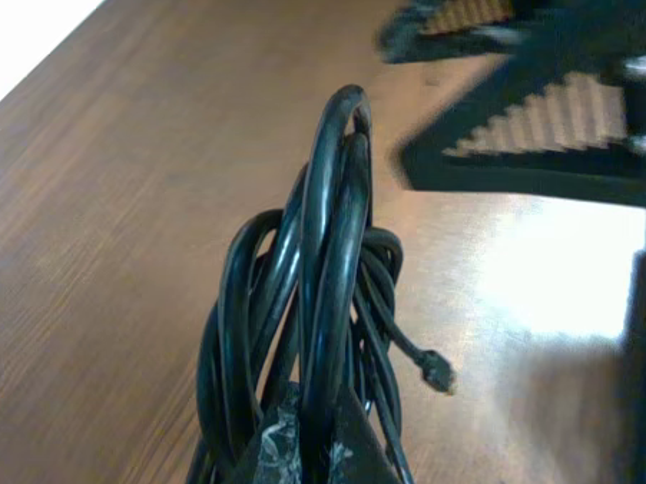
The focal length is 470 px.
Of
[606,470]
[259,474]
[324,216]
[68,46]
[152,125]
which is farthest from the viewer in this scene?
[68,46]

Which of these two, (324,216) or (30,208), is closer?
(324,216)

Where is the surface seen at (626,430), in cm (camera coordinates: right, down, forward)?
(24.6, 15.2, 37.0)

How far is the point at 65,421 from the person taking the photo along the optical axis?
1.259 feet

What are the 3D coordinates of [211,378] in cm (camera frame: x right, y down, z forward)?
(-2.6, 3.2, 10.8)

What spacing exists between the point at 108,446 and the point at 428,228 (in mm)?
345

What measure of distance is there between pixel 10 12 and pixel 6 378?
42.4 cm

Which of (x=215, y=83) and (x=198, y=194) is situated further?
(x=215, y=83)

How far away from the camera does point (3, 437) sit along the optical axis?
14.92 inches

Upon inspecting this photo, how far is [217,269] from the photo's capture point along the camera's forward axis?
449 millimetres

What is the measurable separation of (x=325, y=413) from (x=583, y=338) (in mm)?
402

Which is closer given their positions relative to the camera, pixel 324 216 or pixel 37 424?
pixel 324 216

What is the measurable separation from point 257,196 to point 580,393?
0.350m

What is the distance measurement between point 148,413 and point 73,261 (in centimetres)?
17.4

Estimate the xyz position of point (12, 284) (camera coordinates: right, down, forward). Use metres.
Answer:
(-0.299, 0.041, 0.446)

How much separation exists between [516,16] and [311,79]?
402mm

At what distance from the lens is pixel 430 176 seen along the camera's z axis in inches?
5.35

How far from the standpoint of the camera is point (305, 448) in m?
0.067

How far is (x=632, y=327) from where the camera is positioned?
0.412 metres

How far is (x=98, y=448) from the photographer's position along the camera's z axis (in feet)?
1.223

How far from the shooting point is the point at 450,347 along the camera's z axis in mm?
407

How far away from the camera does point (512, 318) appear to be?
0.419 m

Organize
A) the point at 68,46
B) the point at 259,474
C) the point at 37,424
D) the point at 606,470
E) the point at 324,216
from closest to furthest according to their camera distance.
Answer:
1. the point at 259,474
2. the point at 324,216
3. the point at 606,470
4. the point at 37,424
5. the point at 68,46
